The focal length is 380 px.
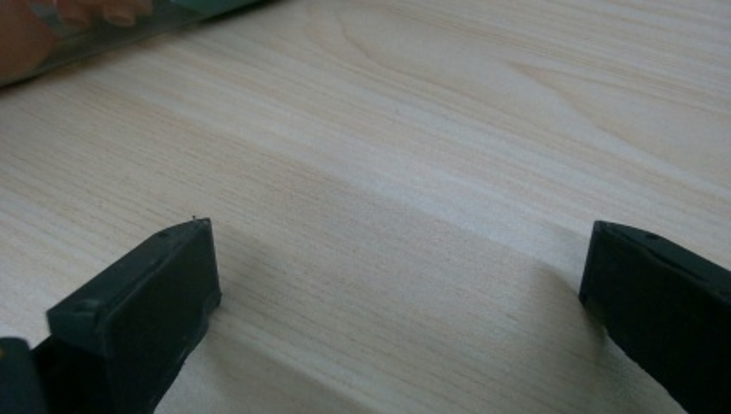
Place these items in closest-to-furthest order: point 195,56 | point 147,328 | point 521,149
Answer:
point 147,328 < point 521,149 < point 195,56

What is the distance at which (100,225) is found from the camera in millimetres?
107

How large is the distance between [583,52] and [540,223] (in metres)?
0.076

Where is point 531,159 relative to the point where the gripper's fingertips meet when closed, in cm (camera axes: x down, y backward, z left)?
(-2.3, -0.4, -4.3)

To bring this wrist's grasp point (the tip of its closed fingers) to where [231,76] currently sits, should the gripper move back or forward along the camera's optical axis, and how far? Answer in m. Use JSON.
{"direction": "forward", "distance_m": 0.021}

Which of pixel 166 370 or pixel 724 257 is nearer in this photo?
pixel 166 370

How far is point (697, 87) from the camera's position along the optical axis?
0.130m

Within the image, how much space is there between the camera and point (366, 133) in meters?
0.121

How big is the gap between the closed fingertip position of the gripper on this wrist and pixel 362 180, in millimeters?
19

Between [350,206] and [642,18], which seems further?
[642,18]

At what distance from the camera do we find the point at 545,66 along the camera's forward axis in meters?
0.135

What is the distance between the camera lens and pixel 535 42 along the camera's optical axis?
0.460 ft

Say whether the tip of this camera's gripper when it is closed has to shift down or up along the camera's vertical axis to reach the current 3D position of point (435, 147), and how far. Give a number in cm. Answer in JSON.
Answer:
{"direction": "up", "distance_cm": 2.7}

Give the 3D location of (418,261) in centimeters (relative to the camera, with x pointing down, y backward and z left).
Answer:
(1.4, -10.1, -1.5)

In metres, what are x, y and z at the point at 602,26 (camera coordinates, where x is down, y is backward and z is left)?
(-0.071, -0.144, -0.093)

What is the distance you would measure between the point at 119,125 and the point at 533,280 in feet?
0.448

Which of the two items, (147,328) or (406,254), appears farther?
(406,254)

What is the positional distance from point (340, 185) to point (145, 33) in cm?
9.5

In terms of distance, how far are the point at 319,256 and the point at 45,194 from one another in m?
0.086

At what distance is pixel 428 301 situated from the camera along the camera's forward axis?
96 mm

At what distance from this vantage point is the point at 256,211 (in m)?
0.108

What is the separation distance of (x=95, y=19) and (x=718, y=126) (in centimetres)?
20.9

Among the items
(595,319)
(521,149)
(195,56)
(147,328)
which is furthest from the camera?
(195,56)

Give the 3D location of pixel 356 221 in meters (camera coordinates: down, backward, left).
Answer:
(0.004, -0.107, 0.002)

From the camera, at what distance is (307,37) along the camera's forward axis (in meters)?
0.142

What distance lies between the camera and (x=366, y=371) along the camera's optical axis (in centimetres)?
8.9

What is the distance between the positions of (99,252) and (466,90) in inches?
4.88
